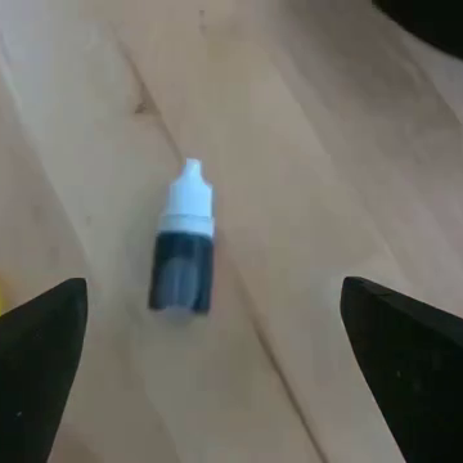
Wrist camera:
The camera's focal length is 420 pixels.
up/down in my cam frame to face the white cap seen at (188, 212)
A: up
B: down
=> A
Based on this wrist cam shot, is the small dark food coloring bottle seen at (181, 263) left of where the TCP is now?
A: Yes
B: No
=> A
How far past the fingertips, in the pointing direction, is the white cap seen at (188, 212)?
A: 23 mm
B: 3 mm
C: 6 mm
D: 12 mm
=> A
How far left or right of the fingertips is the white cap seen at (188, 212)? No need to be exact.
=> 9 mm to the left
